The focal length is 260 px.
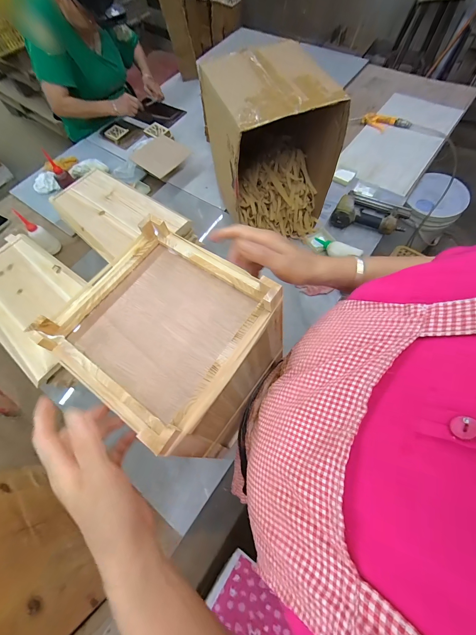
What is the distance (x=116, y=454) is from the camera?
30.0cm

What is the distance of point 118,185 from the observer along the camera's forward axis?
0.822 m

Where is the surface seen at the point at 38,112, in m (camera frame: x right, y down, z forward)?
(-1.492, -1.529, 1.939)

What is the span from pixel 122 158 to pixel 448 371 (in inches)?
50.76

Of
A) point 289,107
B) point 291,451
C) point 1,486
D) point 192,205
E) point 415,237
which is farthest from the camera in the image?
point 415,237

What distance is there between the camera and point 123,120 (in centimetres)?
113.7

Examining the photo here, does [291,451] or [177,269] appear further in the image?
[177,269]

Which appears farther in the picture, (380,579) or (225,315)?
(225,315)

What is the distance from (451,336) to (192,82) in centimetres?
160.0

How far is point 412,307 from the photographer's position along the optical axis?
0.220 meters

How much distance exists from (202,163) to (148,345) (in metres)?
0.954

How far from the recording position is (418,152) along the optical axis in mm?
990

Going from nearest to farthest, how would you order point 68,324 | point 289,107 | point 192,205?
point 68,324, point 289,107, point 192,205

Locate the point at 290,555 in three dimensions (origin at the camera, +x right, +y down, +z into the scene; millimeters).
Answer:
(35, 157, 174)

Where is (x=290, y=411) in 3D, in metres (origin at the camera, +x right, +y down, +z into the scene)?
(0.045, 0.080, 0.225)

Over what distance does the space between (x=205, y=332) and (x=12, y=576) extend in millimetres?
417

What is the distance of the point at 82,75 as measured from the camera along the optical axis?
1.006 metres

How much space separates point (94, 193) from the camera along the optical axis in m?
0.823

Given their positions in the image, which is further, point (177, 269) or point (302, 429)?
point (177, 269)

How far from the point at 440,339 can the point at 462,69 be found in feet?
7.200

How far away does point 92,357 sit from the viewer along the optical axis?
313 millimetres

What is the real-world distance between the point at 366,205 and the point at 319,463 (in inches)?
35.86

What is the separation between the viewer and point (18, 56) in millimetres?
1572
